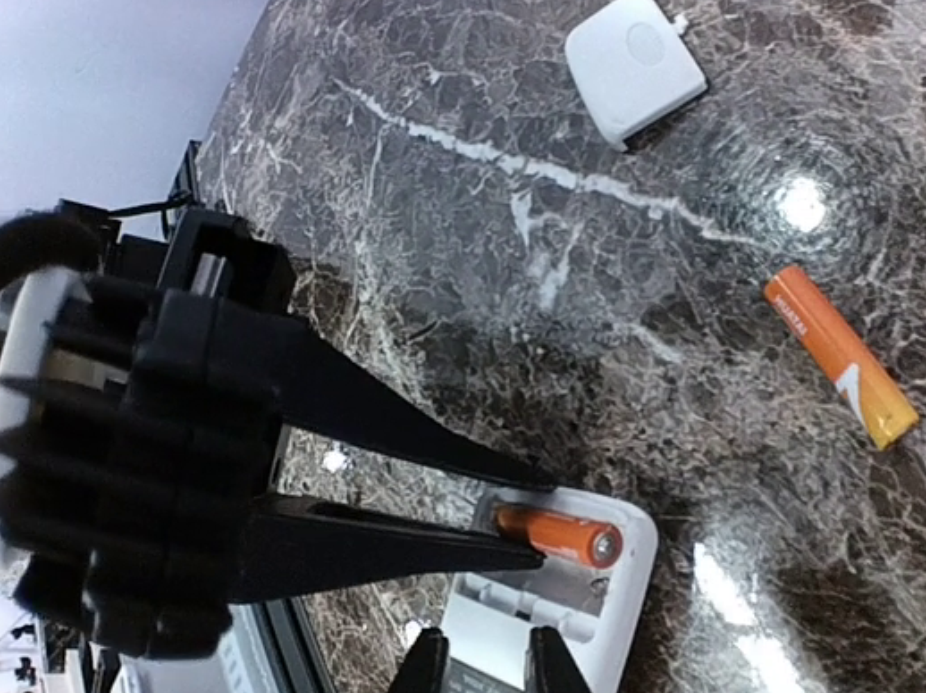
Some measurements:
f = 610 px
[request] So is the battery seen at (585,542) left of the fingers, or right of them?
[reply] Right
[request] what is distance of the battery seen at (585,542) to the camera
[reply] 5 inches
